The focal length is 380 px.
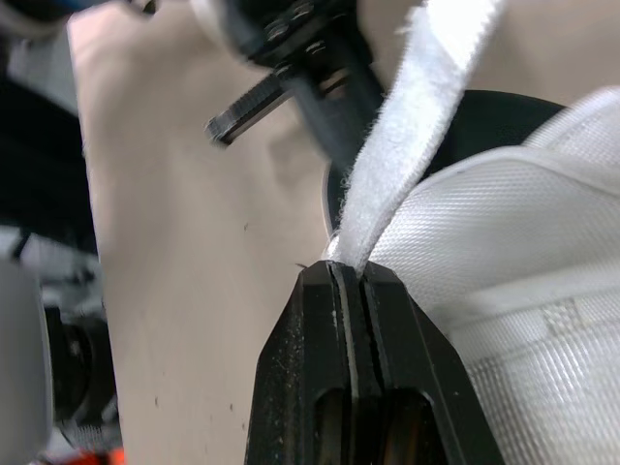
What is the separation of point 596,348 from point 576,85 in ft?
0.337

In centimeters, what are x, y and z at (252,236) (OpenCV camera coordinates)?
(-2.9, 0.1, 19.0)

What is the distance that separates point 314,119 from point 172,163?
0.415ft

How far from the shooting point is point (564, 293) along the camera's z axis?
0.266ft

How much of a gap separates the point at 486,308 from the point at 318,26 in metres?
0.102

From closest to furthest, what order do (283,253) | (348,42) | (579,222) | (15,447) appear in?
(579,222)
(348,42)
(283,253)
(15,447)

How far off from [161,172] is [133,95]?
73 mm

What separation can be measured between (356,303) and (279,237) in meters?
0.115

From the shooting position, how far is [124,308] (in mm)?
221

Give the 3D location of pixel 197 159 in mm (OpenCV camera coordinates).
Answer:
(-65, -44, 218)

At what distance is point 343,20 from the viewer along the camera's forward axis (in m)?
0.129

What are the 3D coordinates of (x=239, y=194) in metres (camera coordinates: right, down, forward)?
(-0.037, -0.022, 0.199)

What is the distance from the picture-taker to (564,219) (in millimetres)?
99

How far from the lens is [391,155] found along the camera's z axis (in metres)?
0.074

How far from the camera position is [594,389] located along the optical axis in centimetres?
6.8

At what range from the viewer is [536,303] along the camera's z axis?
8.2 cm

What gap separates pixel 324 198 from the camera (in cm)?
17.4

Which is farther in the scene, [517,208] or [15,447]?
[15,447]

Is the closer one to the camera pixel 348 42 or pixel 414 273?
pixel 414 273

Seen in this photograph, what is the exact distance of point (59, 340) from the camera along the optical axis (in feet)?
0.895

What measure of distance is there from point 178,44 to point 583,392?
275mm

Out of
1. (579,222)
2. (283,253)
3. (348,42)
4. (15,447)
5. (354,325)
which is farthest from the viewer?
(15,447)

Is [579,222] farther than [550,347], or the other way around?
[579,222]
